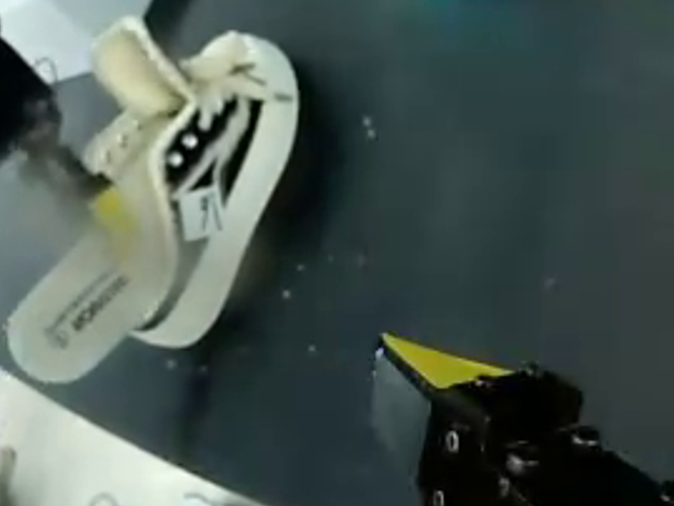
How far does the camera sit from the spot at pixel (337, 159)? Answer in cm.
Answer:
About 38.3 centimetres
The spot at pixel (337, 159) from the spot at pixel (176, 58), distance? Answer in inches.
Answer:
About 10.1 inches
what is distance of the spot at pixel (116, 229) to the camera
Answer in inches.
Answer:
About 12.4 inches
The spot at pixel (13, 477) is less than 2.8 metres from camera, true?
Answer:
Yes
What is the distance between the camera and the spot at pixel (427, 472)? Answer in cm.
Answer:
About 8.8 centimetres
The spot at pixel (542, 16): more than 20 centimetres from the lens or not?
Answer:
Yes
